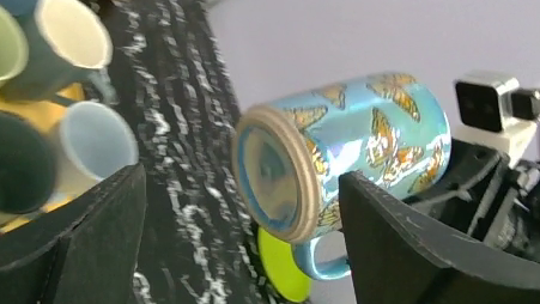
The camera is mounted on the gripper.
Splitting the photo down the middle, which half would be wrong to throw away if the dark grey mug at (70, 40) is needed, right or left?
Left.
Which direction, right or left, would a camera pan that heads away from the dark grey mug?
Right.
